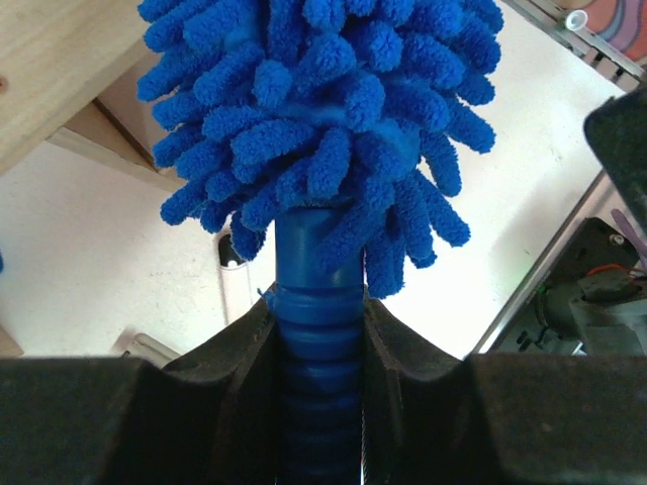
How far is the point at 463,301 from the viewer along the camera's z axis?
1.409 ft

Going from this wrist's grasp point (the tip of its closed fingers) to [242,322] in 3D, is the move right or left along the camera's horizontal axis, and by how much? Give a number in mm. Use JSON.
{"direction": "left", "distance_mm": 19}

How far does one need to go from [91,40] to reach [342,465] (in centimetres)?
20.1

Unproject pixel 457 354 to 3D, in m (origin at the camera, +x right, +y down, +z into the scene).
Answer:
(0.145, 0.121, 0.428)

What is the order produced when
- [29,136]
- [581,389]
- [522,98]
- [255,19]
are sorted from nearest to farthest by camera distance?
[581,389], [255,19], [29,136], [522,98]

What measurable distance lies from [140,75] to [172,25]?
0.233 m

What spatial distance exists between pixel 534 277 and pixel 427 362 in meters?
0.413

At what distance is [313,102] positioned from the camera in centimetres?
9.3

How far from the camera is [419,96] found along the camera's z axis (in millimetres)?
89

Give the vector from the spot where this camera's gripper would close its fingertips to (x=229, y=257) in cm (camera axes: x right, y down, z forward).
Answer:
(-9.4, -0.2, 25.8)

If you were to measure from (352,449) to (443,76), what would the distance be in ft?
0.316

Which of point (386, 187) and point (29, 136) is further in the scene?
point (29, 136)

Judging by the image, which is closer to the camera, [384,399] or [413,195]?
[384,399]

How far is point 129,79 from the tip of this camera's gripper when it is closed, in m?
0.242

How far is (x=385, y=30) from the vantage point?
0.086m

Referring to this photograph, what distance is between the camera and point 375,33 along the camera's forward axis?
3.36 inches

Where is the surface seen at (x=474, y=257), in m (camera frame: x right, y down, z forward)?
(0.164, 0.016, 0.431)

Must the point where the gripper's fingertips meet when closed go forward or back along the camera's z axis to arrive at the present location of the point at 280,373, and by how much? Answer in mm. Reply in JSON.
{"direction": "back", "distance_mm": 45}

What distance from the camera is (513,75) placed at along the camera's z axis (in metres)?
0.436

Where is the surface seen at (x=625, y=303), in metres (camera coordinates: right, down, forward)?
(0.224, 0.046, 0.292)

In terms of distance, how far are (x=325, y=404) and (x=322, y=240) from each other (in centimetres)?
4.2

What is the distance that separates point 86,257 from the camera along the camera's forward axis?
1.382ft

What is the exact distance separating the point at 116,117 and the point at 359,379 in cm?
27.7

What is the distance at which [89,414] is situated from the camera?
0.031 meters

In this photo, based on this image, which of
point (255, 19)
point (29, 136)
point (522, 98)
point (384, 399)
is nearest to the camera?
point (384, 399)

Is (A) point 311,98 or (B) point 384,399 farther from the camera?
(A) point 311,98

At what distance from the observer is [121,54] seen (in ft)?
0.590
